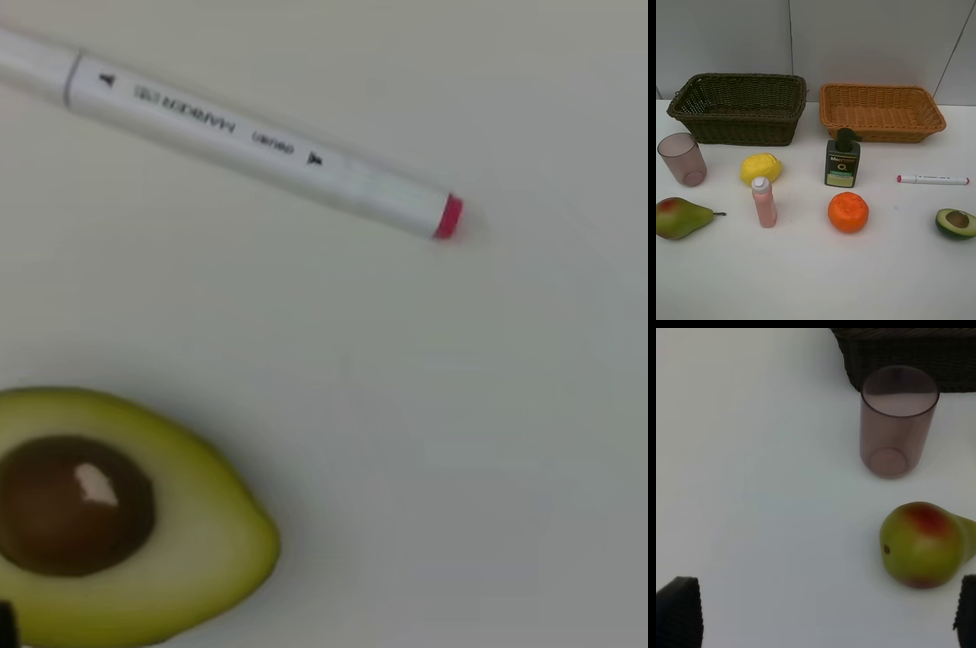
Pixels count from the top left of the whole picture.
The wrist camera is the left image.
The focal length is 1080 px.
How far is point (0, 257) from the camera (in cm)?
31.3
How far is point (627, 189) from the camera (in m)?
0.363
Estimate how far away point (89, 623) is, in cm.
26.4
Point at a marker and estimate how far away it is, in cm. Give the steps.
Pixel: (200, 124)
Opposite edges: (191, 152), (210, 102)
Apparent span = √((210 - 191)² + (152 - 102)²) = 53 px
Real span ≈ 1.7 cm
Depth = focal length · real span / apparent span = 1080 · 1.7 / 53 = 34.6 cm
